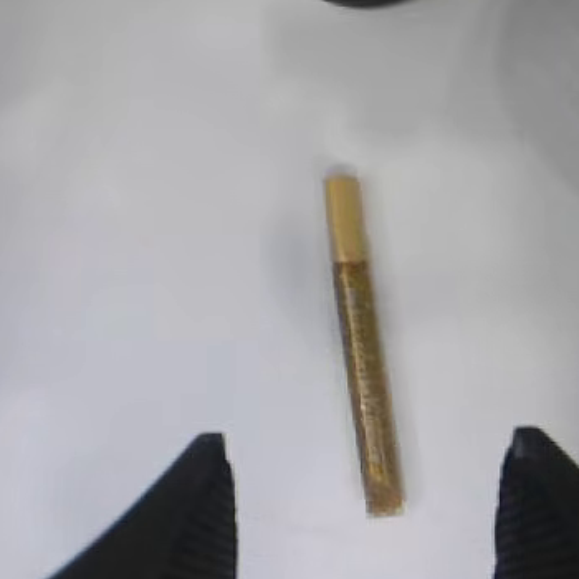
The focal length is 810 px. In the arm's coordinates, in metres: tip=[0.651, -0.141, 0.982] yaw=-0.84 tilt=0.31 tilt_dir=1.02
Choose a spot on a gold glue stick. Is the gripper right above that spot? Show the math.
Gold glue stick: pixel (363, 354)
Going straight down, the gripper lands at: (397, 287)
Gap right in the picture ≈ -0.012 m
Gap up in the picture ≈ -0.024 m
Picture right, in the arm's axes = (cos(yaw), sin(yaw)) = (cos(-0.84), sin(-0.84)) = (0.667, -0.745)
Picture up, in the arm's axes = (-sin(yaw), cos(yaw)) = (0.745, 0.667)
Move = gap right * picture right + gap up * picture up = -0.012 * (0.667, -0.745) + (-0.024) * (0.745, 0.667) = (-0.026, -0.007) m
Goal = tip + move = (0.651, -0.141) + (-0.026, -0.007) = (0.625, -0.148) m
Distance to move = sqrt((-0.026)^2 + (-0.007)^2) = 0.027 m
Lined up (within 0.02 m)? 0.027 >= 0.02, so no
